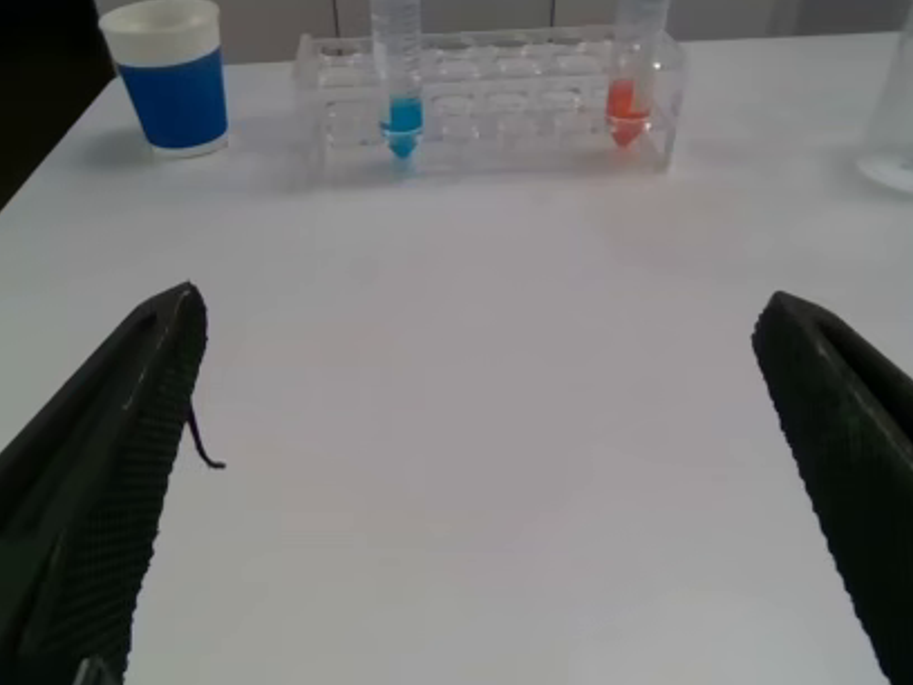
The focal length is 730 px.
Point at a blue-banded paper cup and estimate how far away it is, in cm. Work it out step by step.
Location: (159, 30)
Edges: (157, 1), (169, 155)
Size in the image = √((169 − 157)² + (155 − 1)²) = 154 px
Actual size ≈ 10.3 cm
Distance = focal length × actual size / size in the image = 730 × 10.3 / 154 = 48.8 cm
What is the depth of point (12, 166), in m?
2.256
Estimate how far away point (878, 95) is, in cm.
55.2
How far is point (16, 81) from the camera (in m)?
2.802
